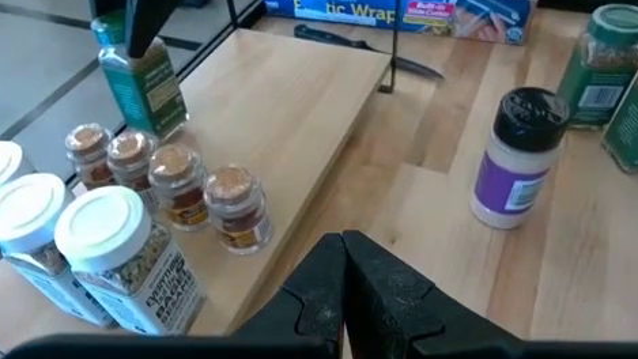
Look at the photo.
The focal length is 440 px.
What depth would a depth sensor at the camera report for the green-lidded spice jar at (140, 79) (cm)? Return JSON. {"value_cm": 34.1}
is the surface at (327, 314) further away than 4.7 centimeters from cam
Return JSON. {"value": true}
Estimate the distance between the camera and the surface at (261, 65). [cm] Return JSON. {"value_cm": 47.8}
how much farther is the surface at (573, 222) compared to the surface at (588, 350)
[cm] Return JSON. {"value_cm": 33.5}
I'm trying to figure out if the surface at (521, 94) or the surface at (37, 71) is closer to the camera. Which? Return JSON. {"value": "surface at (521, 94)"}
